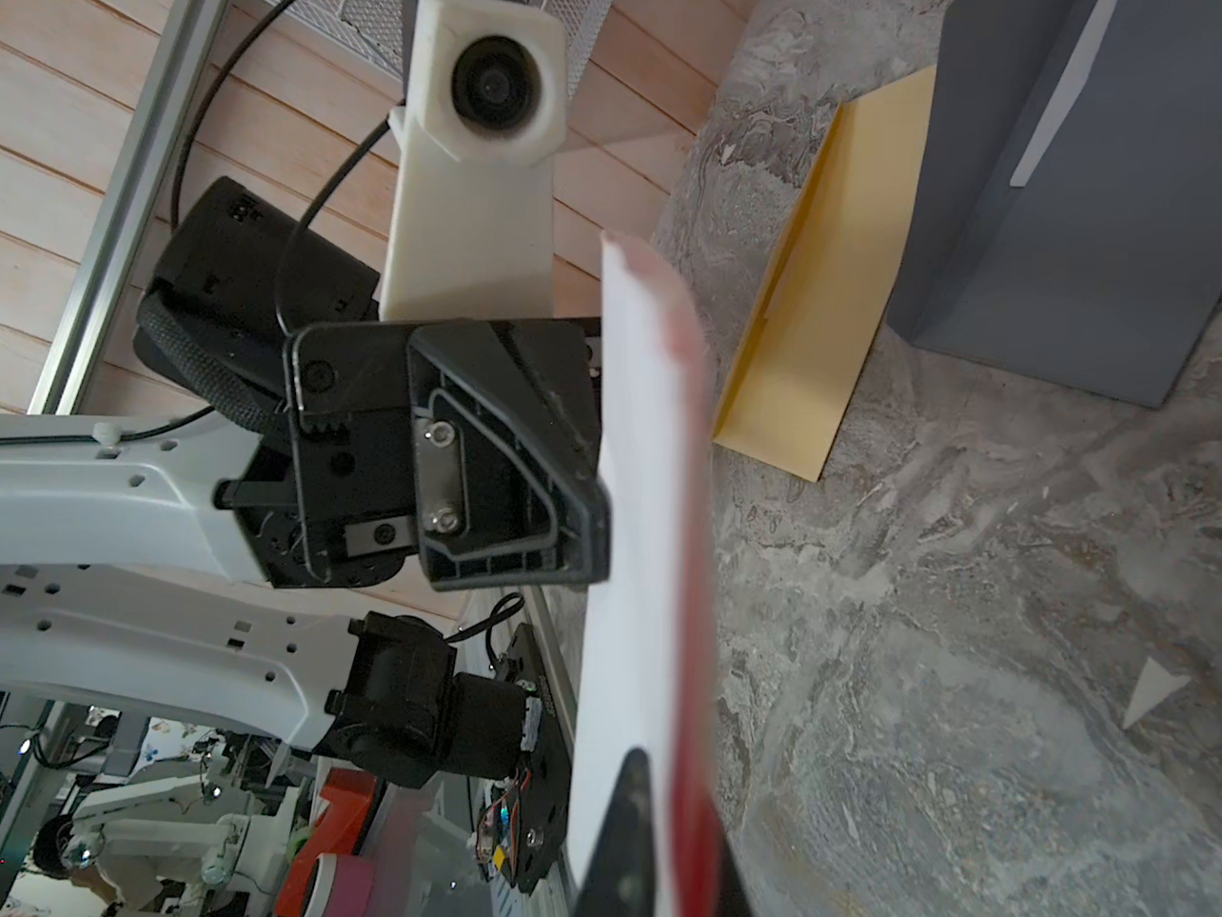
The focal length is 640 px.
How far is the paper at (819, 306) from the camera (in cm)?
34.4
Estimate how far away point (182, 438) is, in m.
0.258
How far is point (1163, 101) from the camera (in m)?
0.222
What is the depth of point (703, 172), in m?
0.599
